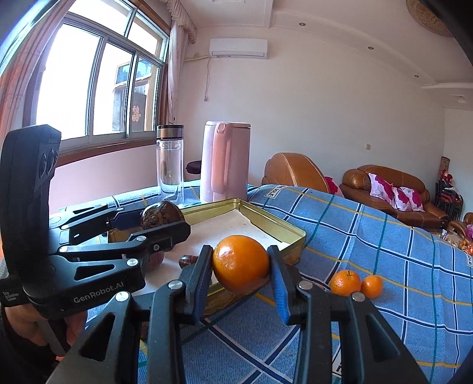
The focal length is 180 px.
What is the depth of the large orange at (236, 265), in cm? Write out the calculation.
Real size ≈ 3.2 cm
Edge pixels: (215, 276), (265, 251)
Size in pixels = √((265 − 215)² + (276 − 251)²) = 56 px
Distance from the camera = focal length × real size / size in pixels = 180 × 3.2 / 56 = 10.3 cm
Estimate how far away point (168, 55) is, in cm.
161.3
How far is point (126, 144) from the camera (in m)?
1.330
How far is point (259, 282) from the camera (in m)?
0.096
